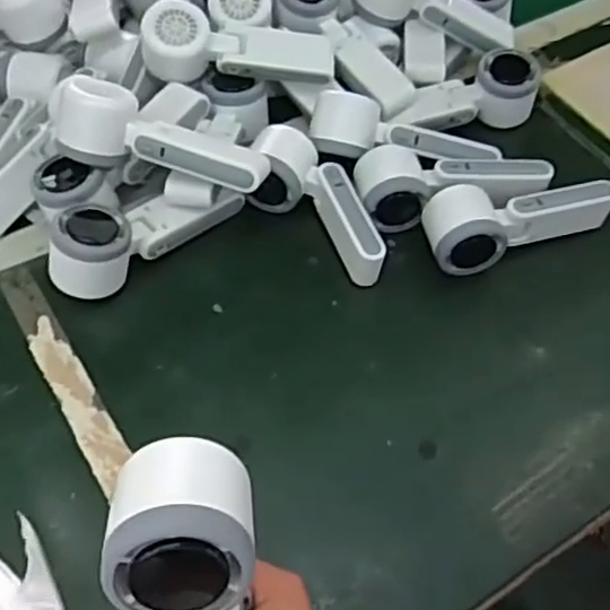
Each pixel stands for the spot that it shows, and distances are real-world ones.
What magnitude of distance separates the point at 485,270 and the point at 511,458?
16.6 centimetres

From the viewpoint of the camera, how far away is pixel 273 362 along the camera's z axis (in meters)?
0.566

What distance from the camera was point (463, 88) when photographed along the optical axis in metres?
0.700

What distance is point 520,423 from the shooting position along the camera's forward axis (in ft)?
1.783

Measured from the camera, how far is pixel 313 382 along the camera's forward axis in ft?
1.828

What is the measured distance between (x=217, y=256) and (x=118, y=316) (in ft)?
0.313

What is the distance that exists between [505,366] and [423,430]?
0.282 feet

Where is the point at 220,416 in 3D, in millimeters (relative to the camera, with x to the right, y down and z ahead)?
(-60, 79, 543)

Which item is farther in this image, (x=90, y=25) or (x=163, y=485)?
(x=90, y=25)

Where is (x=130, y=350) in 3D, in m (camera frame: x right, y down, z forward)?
(-0.131, 0.034, 0.572)

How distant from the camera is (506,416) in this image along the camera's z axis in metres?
0.545

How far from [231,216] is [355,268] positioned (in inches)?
4.67

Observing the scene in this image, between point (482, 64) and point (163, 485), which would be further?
point (482, 64)

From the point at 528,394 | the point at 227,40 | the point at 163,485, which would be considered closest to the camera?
the point at 163,485

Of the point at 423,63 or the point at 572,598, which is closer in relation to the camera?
the point at 423,63

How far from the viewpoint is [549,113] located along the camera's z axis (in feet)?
2.385

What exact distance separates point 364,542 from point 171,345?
204mm

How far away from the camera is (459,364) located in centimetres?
57.3

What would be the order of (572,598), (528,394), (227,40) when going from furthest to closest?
1. (572,598)
2. (227,40)
3. (528,394)

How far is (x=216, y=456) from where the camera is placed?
0.325m

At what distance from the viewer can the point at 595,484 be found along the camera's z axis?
51.6 cm

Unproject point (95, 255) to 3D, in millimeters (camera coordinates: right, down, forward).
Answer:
(-156, -37, 568)

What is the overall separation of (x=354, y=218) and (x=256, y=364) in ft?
0.461
